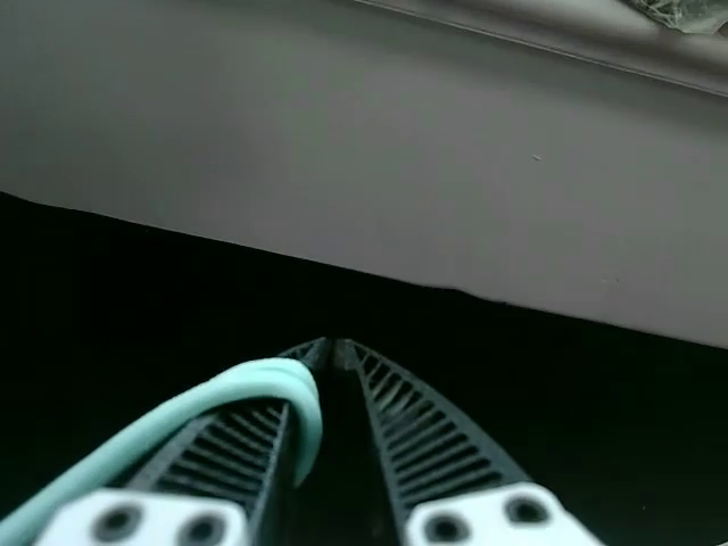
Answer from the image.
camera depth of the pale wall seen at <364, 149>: 28.1 cm
